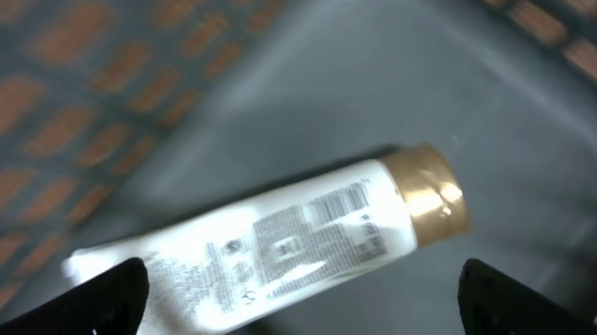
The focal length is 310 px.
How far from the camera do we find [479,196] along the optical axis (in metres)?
0.183

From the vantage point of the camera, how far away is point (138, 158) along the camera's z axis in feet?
0.619

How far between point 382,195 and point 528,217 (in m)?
0.100

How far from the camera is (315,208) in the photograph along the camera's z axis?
5.99 inches

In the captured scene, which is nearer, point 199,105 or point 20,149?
point 20,149

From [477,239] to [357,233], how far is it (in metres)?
0.084

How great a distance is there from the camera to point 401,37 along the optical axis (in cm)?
20.4

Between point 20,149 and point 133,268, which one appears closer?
point 133,268

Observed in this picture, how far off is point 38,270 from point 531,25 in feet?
1.075

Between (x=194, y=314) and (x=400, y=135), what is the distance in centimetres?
15.5

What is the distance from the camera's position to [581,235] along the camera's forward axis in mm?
174

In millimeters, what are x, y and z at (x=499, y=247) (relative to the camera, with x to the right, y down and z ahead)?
(117, 47, 178)

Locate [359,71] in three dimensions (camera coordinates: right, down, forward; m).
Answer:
(0.040, -0.064, 0.203)

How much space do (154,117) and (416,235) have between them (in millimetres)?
157

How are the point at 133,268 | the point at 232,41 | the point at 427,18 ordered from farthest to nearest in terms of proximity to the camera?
1. the point at 427,18
2. the point at 232,41
3. the point at 133,268

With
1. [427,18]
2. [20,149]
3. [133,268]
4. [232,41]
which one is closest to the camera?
[133,268]

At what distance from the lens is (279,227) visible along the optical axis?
15.4 cm

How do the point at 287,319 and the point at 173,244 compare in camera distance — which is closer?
the point at 173,244

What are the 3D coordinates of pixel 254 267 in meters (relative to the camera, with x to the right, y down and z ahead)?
(-0.022, 0.050, 0.152)

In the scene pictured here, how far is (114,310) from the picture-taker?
0.264ft

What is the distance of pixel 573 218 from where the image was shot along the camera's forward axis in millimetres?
176

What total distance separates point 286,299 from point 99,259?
0.108m

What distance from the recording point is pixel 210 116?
0.659 ft
